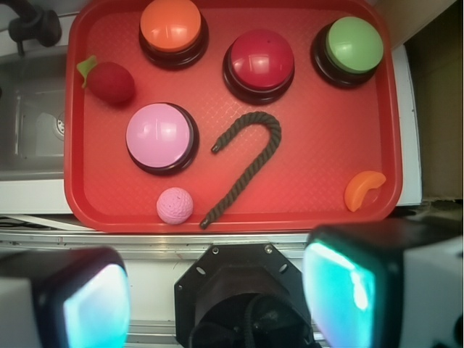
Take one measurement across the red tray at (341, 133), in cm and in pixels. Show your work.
Actual size ≈ 40.9 cm
Edge pixels: (66, 116), (397, 116)
Apparent size = 397 − 66 = 331 px
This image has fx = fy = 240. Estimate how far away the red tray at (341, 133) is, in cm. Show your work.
Depth = focal length × actual size / apparent size = 240 × 40.9 / 331 = 29.7 cm
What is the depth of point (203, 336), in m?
0.198
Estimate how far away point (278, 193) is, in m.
0.292
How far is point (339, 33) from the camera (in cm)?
26.8
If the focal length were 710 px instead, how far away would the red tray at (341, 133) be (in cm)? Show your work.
Depth = focal length × actual size / apparent size = 710 × 40.9 / 331 = 87.7 cm
